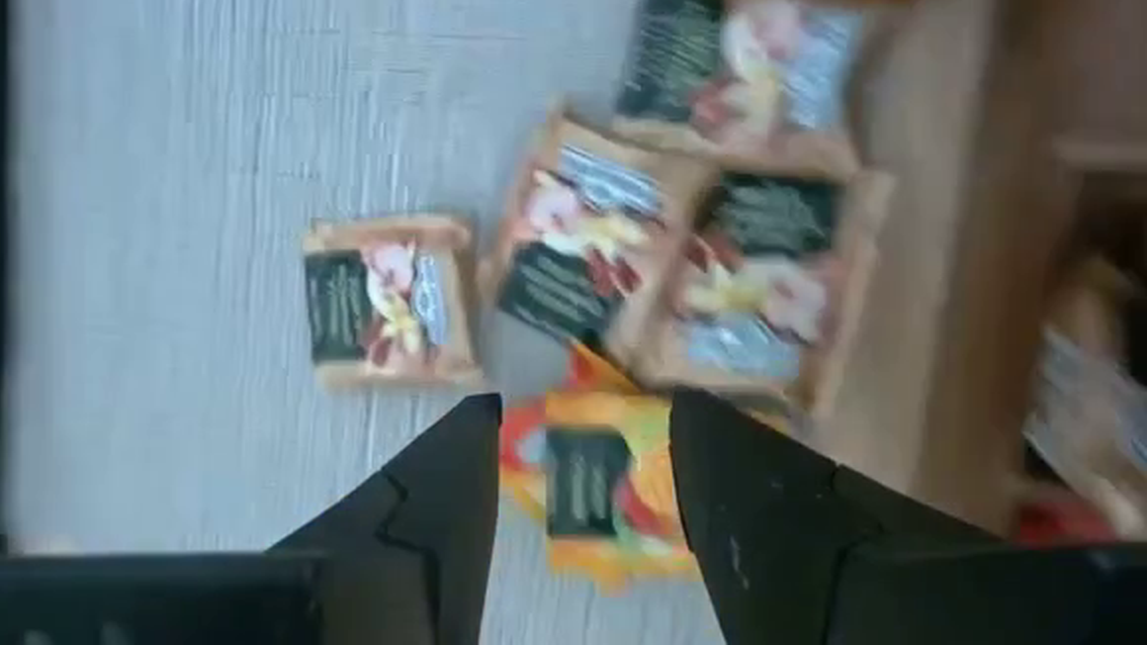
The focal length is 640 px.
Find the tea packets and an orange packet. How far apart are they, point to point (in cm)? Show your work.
Tea packets: pixel (578, 260), depth ≈ 21.4 cm
Orange packet: pixel (592, 483), depth ≈ 20.9 cm
Gap across the image ≈ 7.3 cm
Depth gap = 21.4 - 20.9 = 0.5 cm
Straight-line distance = √(gap across the image² + depth gap²) = √(7.3² + 0.5²) = 7.3 cm
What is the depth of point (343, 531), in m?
0.061
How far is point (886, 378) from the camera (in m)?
0.190
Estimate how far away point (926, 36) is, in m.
0.178
